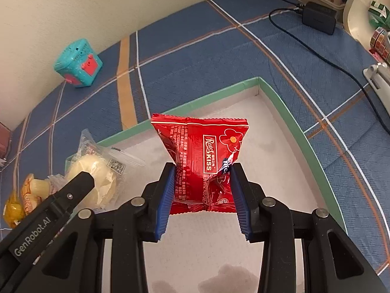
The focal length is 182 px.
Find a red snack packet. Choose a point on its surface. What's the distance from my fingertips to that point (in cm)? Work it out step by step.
Where the fingertips would meet: at (202, 169), depth ≈ 12.9 cm
Red snack packet: at (202, 150), depth ≈ 11.7 cm
Forward = object depth − fingertip depth = 11.7 − 12.9 = -1.2 cm
Right of the fingertips ≈ 0.0 cm
Down from the fingertips ≈ -1.6 cm
Straight-line distance = √(forward² + right² + down²) = √((-1.2)² + 0.0² + (-1.6)²) = 2.0 cm
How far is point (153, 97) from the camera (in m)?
0.26
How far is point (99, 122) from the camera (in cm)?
26.6
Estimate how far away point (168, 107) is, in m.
0.24
